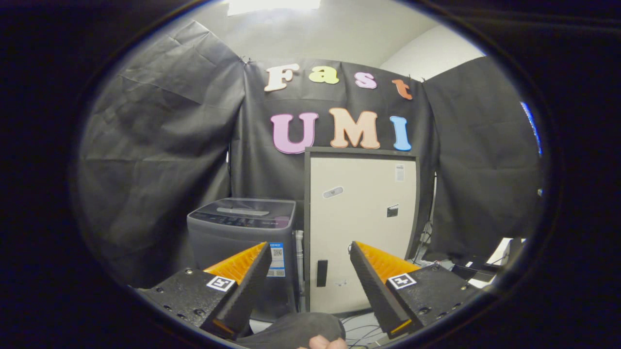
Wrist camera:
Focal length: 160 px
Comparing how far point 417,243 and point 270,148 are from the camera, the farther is point 417,243.
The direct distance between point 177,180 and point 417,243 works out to 178 centimetres.
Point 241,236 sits 39 centimetres from the camera.
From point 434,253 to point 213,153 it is 190 centimetres.
